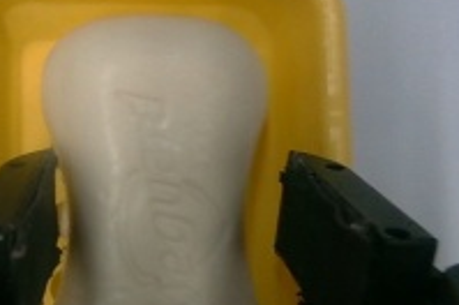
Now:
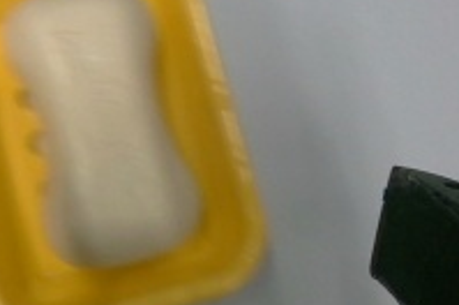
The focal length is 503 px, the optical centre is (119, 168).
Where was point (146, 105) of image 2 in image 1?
[230, 229]
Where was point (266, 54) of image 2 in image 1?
[402, 155]
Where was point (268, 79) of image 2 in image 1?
[396, 191]
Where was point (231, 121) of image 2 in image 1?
hidden
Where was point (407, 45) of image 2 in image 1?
out of view
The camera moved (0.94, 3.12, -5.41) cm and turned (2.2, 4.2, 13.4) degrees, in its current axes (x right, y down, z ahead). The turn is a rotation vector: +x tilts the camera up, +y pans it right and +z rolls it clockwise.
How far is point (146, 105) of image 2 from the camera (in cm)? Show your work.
Same point in image 1: (230, 229)
Lens distortion: small
Corrected for the turn = (230, 229) rotated by (-2.2, -4.2, -13.4) degrees = (206, 225)
Disparity in y = 225 - 105 = 120 px
Pixels from centre = 225 - 168 = 57 px
Depth = (focal length * move down - pixels from centre * move ahead) / disparity = (503 * 3.12 - 57 * (-5.41)) / 120 = (1569.36 - (-308.37)) / 120 = 1877.73 / 120 = 15.6 cm
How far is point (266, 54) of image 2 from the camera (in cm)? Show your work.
Same point in image 1: (402, 155)
Lens distortion: small
Corrected for the turn = (402, 155) rotated by (-2.2, -4.2, -13.4) degrees = (347, 116)
Disparity in x = 347 - 266 = 81 px
Pixels from centre = 347 - 119 = 228 px
Depth = (focal length * move right - pixels from centre * move ahead) / disparity = (503 * 0.94 - 228 * (-5.41)) / 81 = (472.82 - (-1233.48)) / 81 = 1706.3 / 81 = 21.1 cm
